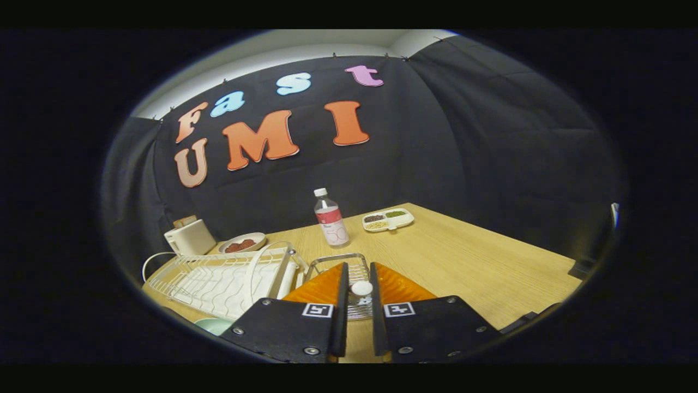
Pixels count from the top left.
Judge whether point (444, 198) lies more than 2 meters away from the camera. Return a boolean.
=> False
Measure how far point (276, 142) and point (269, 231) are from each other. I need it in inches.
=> 16.8 inches.
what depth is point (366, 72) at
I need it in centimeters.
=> 62.0 centimeters.
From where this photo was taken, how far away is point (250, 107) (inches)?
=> 22.8 inches.
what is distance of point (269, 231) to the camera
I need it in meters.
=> 0.696 meters.
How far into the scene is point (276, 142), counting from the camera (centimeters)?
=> 63.2 centimeters.
